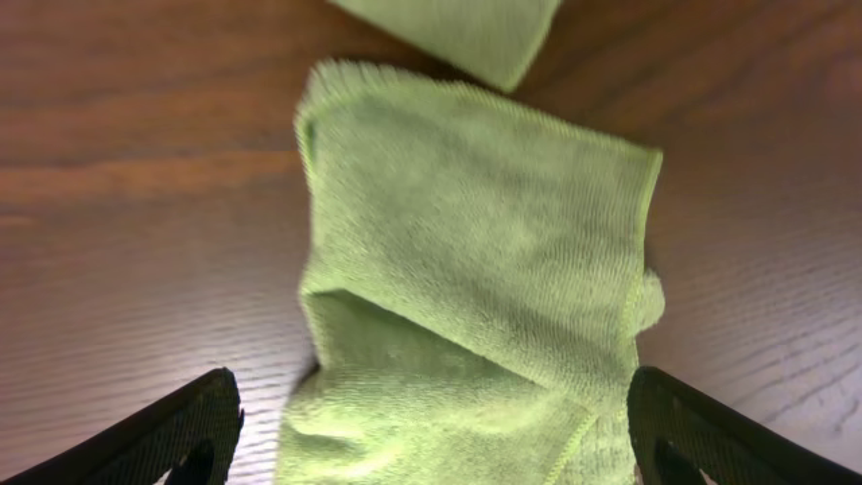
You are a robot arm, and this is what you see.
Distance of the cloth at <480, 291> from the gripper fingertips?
8.8 cm
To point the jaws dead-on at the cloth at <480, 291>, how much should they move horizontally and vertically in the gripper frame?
right: 2.1 cm; down: 2.2 cm
